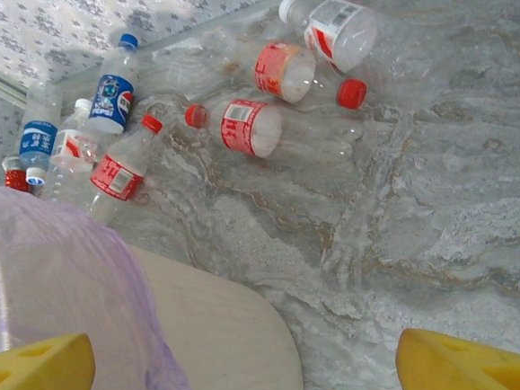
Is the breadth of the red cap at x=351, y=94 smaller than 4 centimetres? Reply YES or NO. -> YES
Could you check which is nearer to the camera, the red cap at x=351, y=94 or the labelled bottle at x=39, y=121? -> The red cap
